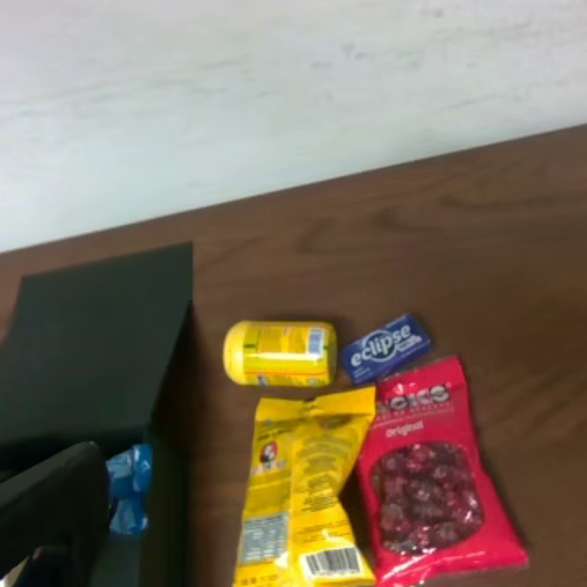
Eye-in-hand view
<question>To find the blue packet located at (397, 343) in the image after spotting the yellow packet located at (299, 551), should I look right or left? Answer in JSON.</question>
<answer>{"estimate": "right"}</answer>
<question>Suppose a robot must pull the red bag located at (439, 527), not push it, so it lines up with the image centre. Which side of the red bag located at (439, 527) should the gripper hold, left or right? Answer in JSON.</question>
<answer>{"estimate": "left"}</answer>
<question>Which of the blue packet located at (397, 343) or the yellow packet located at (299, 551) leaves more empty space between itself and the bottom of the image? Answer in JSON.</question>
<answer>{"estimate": "the blue packet"}</answer>
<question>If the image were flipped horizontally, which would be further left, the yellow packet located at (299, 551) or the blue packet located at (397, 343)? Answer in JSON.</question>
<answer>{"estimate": "the blue packet"}</answer>
